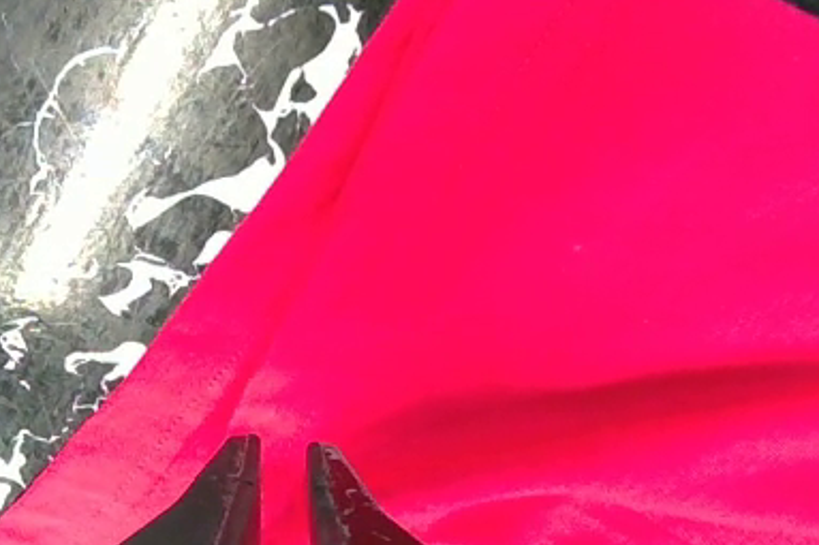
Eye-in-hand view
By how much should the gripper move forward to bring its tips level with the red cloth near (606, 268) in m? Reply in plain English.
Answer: 0.030 m along the approach axis.
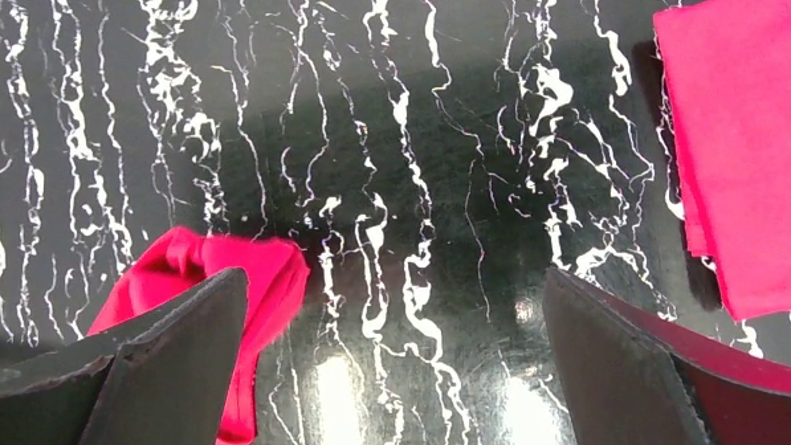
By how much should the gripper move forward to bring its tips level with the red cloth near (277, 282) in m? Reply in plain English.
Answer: 0.126 m along the approach axis.
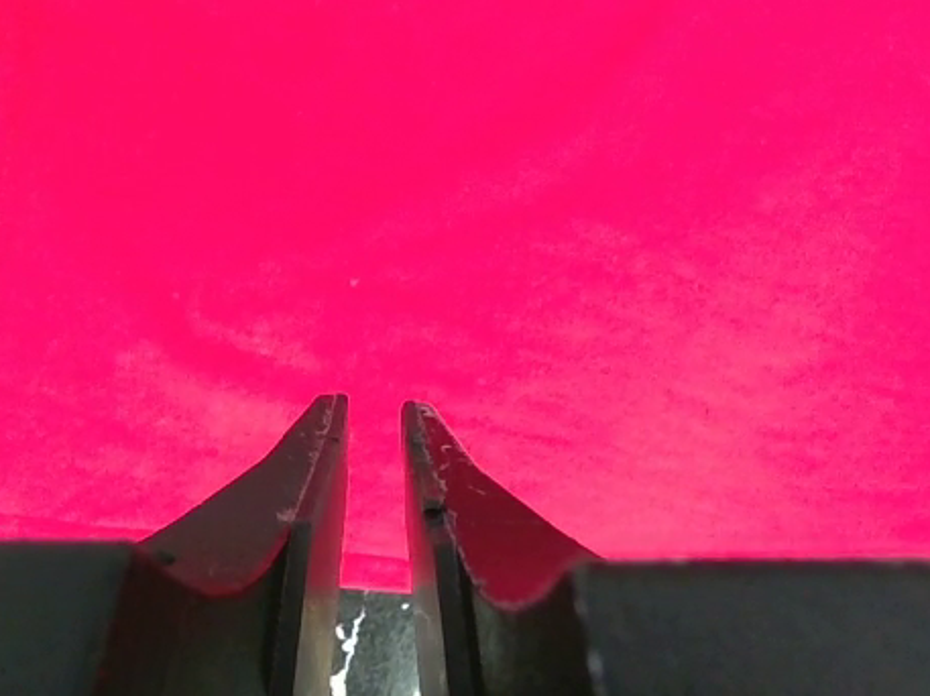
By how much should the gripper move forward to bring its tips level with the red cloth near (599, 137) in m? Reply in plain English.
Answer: 0.098 m along the approach axis.
